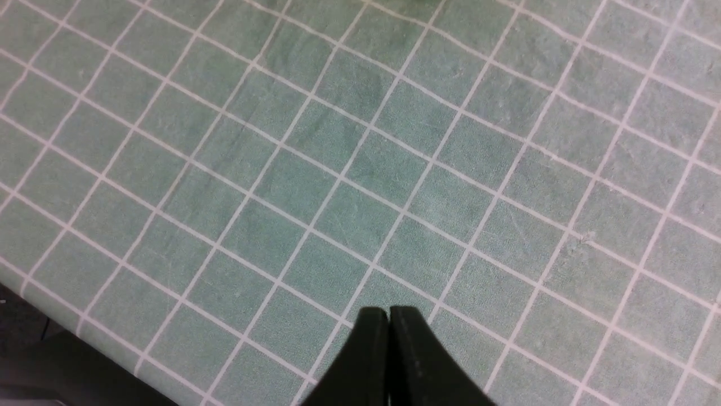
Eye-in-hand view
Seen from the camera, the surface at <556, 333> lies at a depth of 310 mm.
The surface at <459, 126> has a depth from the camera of 343 mm.
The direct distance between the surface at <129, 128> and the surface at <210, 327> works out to 150 mm.
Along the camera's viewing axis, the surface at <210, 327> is 325 mm out.
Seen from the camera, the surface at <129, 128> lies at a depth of 358 mm.
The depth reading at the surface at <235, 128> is 351 mm.
